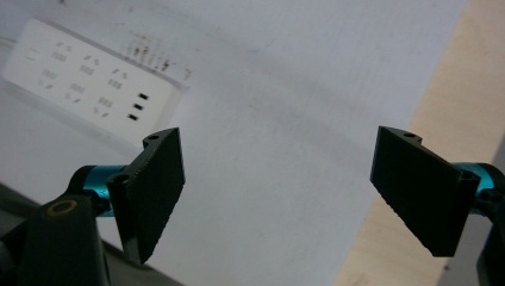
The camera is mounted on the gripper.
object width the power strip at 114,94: 8.4 centimetres
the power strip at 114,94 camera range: 31.6 centimetres
